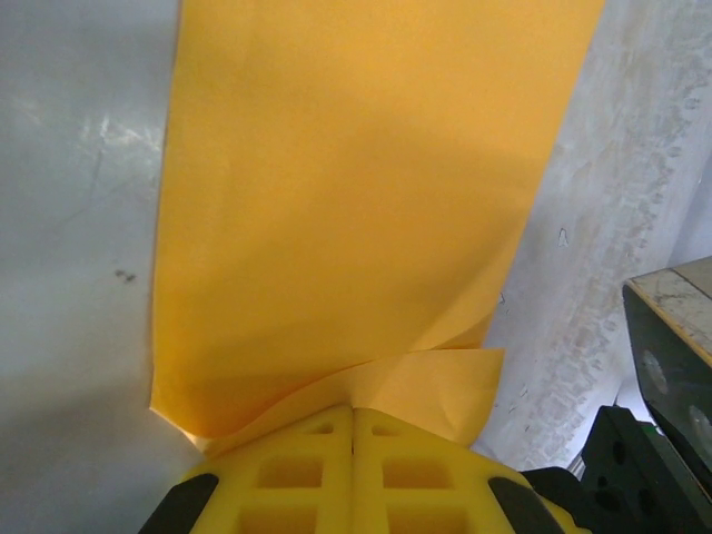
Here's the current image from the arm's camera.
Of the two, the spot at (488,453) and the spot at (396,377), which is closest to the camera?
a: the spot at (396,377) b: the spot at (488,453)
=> a: the spot at (396,377)
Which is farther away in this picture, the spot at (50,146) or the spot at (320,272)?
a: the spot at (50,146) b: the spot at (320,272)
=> b: the spot at (320,272)
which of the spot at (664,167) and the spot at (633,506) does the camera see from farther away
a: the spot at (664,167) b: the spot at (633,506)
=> a: the spot at (664,167)
